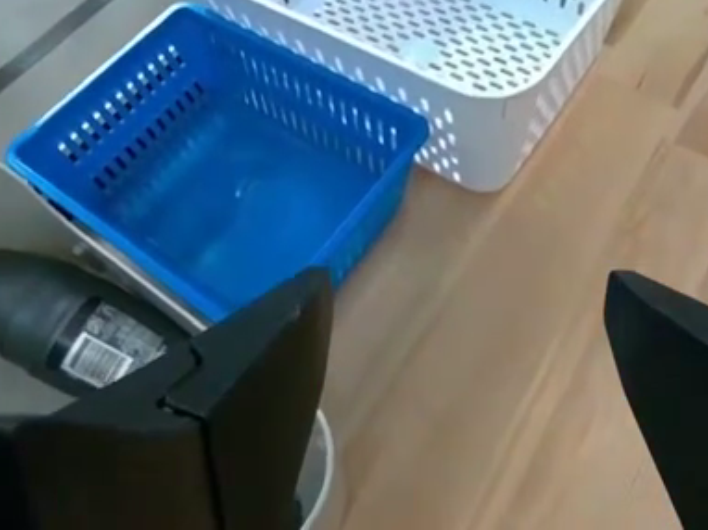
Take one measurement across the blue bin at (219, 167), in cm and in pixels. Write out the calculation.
Real size ≈ 11.2 cm
Opposite edges: (132, 262), (309, 60)
Apparent size = sqrt((309 - 132)^2 + (262 - 60)^2) = 269 px
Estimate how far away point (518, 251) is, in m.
0.28
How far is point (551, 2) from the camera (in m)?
0.34
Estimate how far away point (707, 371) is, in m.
0.07
